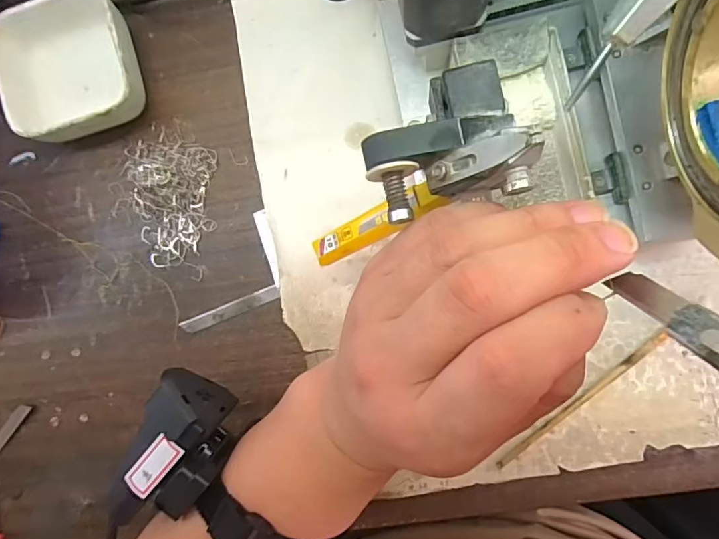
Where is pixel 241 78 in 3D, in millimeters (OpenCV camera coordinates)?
(-76, -126, 314)

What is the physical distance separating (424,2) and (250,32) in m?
0.149

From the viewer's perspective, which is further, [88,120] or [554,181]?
[88,120]

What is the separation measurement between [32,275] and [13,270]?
0.043ft

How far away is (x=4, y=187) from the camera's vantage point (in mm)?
339

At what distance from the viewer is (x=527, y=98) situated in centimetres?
25.2

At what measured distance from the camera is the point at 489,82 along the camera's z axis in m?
0.167

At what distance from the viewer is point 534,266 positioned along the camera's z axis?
121mm

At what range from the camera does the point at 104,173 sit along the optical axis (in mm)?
328

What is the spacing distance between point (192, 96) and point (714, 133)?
296 mm

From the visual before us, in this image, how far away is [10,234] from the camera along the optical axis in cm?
33.9

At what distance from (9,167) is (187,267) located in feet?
0.496

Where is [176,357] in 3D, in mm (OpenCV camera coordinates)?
(-119, 58, 313)

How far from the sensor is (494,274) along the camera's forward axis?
121 mm

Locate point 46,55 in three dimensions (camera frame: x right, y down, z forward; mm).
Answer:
(-206, -142, 323)

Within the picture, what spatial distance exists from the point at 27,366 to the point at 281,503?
225 mm

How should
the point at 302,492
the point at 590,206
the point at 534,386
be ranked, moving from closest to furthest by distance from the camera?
the point at 534,386, the point at 590,206, the point at 302,492

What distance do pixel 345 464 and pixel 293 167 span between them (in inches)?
7.14

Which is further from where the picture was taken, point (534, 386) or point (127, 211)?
point (127, 211)

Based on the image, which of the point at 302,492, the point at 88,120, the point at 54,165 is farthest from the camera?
the point at 54,165

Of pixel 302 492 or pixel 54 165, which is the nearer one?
pixel 302 492

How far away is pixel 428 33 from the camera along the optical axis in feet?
0.770

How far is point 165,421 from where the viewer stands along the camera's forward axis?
0.760 feet
